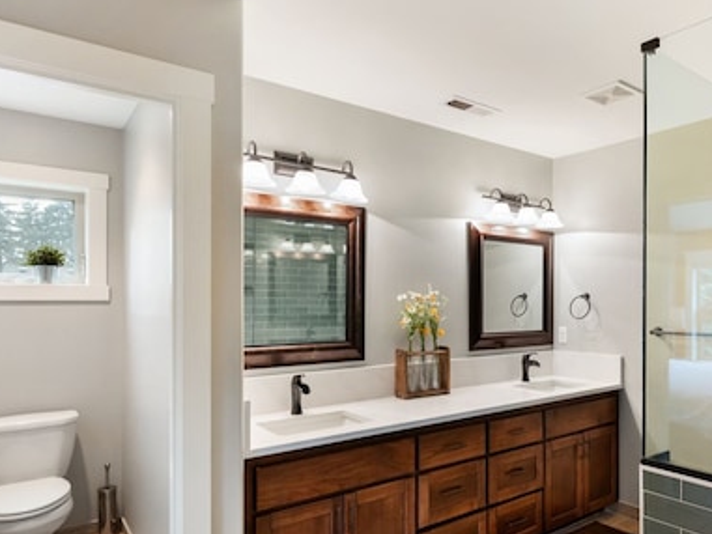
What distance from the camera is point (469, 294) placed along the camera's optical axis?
130 inches

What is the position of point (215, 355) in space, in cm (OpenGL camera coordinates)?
(-48, -33, -189)

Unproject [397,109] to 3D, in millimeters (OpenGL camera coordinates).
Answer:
(264, 900, -3010)

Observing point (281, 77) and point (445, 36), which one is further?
point (281, 77)

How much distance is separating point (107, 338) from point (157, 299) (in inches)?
47.3

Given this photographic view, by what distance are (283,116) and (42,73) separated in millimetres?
1215

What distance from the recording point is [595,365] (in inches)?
131

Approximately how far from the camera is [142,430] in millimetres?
2811

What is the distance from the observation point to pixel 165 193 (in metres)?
2.36

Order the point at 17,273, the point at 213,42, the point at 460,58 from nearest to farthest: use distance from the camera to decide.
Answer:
the point at 213,42 → the point at 460,58 → the point at 17,273

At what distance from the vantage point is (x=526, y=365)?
3374 mm

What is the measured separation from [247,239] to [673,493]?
2.14 metres

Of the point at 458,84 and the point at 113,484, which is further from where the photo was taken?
the point at 113,484

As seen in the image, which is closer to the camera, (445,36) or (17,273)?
(445,36)

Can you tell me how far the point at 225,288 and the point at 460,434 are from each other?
1346 millimetres

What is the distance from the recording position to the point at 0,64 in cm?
169

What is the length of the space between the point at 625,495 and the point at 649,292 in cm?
219

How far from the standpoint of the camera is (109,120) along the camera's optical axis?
343 cm

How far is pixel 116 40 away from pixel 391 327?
1856 millimetres

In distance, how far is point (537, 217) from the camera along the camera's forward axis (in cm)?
351

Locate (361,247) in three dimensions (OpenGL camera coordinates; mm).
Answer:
(55, 101, -2917)

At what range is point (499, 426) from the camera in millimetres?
2572

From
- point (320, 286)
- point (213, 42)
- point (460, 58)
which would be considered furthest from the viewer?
point (320, 286)
